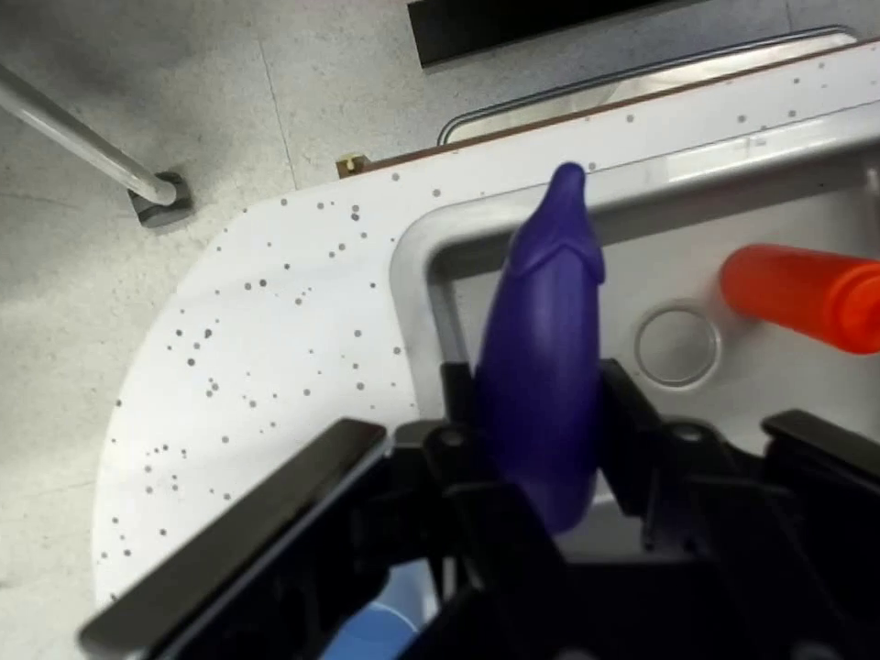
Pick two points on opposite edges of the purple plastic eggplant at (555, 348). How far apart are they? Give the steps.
Real span ≈ 2.6 cm
Edge pixels: (481, 347), (599, 349)
Apparent span = √((599 - 481)² + (349 - 347)²) = 118 px
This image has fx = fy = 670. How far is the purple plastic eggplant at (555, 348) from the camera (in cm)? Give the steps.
Depth = focal length · real span / apparent span = 670 · 2.6 / 118 = 14.8 cm
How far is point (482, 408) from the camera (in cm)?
15.2
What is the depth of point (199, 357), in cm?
27.8
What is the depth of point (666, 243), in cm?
32.5
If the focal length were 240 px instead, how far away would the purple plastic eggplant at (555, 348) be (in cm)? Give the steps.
Depth = focal length · real span / apparent span = 240 · 2.6 / 118 = 5.3 cm
